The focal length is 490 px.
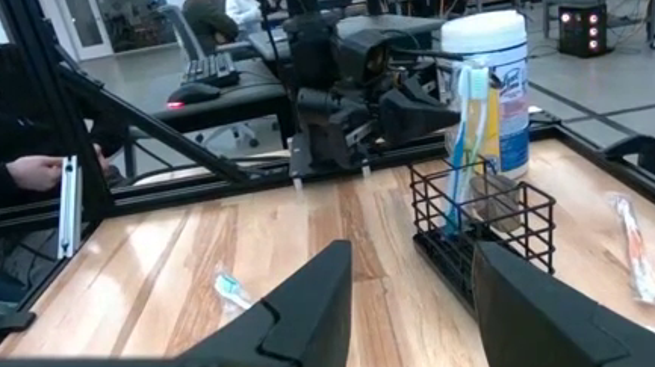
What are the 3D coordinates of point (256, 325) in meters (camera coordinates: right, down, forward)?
(-0.010, 0.020, 0.069)

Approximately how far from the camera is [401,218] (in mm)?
612

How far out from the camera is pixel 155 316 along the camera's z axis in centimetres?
52.0

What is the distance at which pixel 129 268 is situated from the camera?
625 millimetres

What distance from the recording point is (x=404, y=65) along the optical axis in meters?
0.559

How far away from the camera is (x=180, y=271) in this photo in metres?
0.594

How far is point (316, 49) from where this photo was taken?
1.786ft

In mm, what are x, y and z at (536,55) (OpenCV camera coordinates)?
(2184, -1344, 4926)

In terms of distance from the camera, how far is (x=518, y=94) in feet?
1.990

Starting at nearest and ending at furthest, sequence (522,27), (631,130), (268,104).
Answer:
1. (522,27)
2. (268,104)
3. (631,130)

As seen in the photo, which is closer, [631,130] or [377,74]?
[377,74]

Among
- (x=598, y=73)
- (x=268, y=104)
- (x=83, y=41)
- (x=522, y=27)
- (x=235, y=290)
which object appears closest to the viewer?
(x=235, y=290)

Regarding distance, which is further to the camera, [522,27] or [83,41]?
[83,41]

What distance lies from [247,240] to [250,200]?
124 millimetres

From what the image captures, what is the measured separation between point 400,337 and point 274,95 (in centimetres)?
80.3

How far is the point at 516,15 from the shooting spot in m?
0.593

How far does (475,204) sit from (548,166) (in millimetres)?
241

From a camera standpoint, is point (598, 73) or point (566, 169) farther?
point (598, 73)

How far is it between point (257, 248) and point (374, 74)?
0.252m

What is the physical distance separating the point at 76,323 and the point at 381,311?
0.323m

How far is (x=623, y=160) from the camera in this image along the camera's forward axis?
0.604m

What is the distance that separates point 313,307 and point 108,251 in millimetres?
670

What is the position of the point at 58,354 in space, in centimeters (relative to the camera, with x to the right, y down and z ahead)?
(-25.8, 16.5, 49.3)
